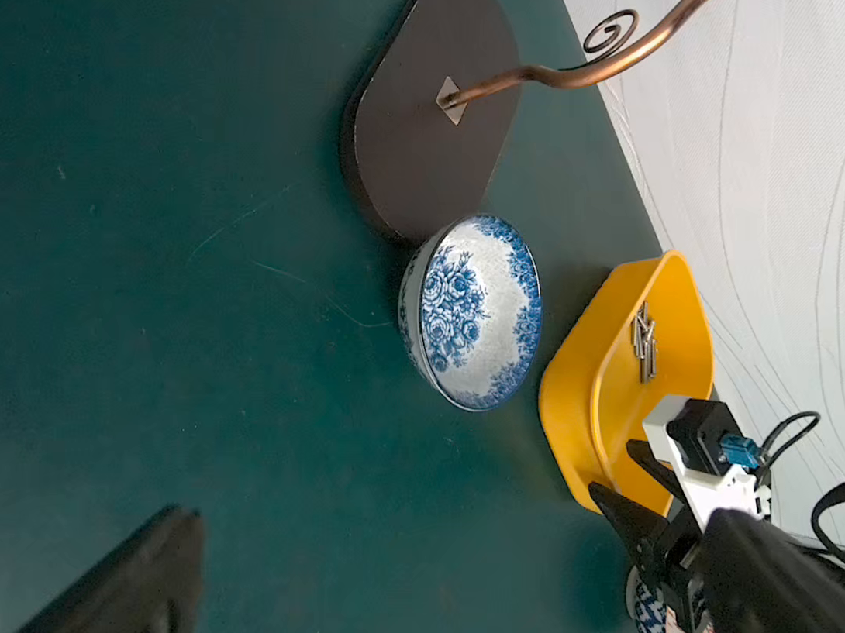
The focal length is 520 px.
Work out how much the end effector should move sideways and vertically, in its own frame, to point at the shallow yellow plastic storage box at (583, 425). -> right by 9.8 cm, then down by 20.6 cm
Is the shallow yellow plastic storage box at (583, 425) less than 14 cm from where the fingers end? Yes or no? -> no
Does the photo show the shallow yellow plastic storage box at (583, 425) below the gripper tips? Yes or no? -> no
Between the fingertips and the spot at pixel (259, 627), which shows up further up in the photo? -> the fingertips
